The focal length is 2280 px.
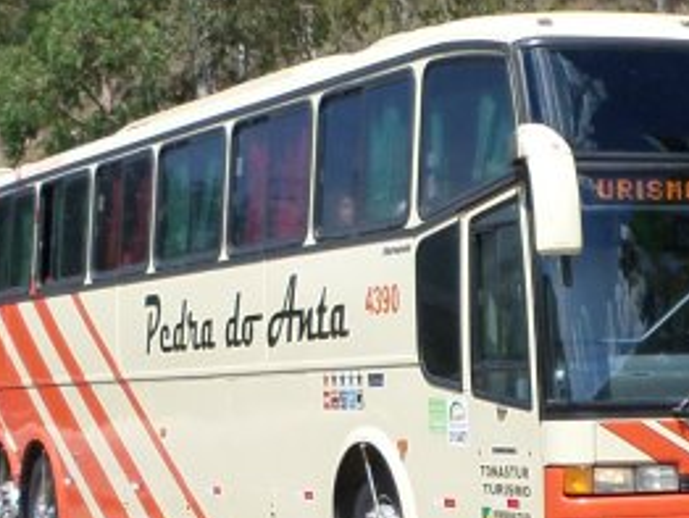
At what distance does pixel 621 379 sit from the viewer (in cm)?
1191

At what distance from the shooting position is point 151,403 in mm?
17574

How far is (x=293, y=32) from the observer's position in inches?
1300

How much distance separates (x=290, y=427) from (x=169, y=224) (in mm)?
2610

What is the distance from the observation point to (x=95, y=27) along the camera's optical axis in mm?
35807

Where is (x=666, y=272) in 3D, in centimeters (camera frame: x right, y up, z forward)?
(170, -7, 1203)

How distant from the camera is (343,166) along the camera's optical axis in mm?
14481

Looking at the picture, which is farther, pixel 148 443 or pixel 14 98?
pixel 14 98

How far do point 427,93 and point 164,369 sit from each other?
4589mm

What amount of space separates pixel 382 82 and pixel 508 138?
5.93 ft

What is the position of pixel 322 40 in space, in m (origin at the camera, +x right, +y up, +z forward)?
(-0.33, 3.19, 33.31)

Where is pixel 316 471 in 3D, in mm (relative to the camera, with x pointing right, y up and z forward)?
(-174, -1366, 14800)

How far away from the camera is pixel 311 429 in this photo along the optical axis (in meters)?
14.9

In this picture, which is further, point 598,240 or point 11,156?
point 11,156

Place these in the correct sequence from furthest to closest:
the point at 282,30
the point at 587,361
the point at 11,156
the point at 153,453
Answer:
1. the point at 11,156
2. the point at 282,30
3. the point at 153,453
4. the point at 587,361

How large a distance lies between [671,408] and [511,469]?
0.94 meters

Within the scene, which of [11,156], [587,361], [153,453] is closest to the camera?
[587,361]

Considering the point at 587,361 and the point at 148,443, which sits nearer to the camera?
the point at 587,361

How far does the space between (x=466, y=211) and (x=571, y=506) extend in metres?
1.89

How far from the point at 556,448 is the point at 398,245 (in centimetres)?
224

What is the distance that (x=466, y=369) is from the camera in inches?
503

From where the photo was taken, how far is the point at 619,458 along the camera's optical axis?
38.7 ft

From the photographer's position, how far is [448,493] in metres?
13.0
